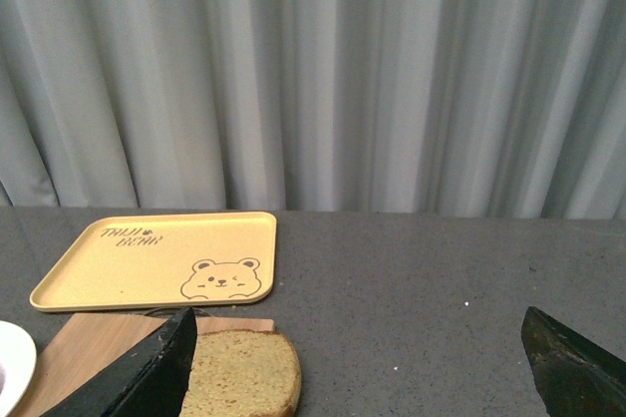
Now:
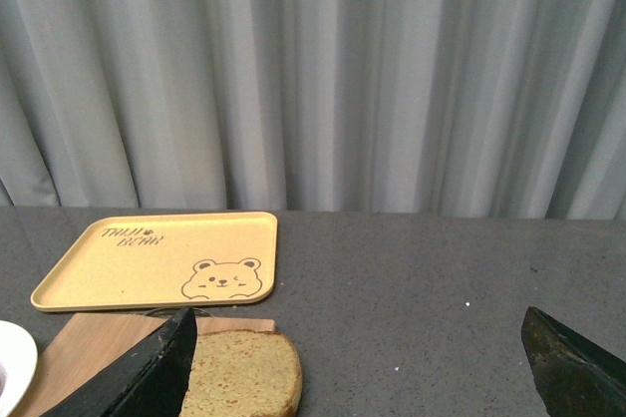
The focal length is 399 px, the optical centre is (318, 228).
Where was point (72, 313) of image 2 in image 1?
[71, 313]
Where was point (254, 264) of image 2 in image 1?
[253, 264]
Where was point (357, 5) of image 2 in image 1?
[356, 5]
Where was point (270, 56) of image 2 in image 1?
[269, 56]
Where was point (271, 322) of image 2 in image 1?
[270, 322]
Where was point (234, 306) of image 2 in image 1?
[233, 306]
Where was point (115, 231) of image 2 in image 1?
[114, 232]
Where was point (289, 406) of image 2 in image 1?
[288, 406]
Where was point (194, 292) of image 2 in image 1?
[193, 292]
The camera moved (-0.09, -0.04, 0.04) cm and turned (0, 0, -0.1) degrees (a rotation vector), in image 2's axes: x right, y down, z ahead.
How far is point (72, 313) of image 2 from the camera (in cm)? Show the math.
Match in image 1: (71, 313)
Lens distortion: small
Corrected for the turn = (71, 313) rotated by (0, 0, 0.1) degrees = (71, 313)
Disparity in x = 71 − 72 = -1 px, too small to triangulate
Estimated depth ≈ 48.4 cm
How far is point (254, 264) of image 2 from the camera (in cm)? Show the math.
Match in image 1: (253, 264)
Lens distortion: small
Corrected for the turn = (253, 264) rotated by (0, 0, 0.1) degrees = (253, 264)
Disparity in x = 253 − 254 = -1 px, too small to triangulate
Estimated depth ≈ 56.6 cm
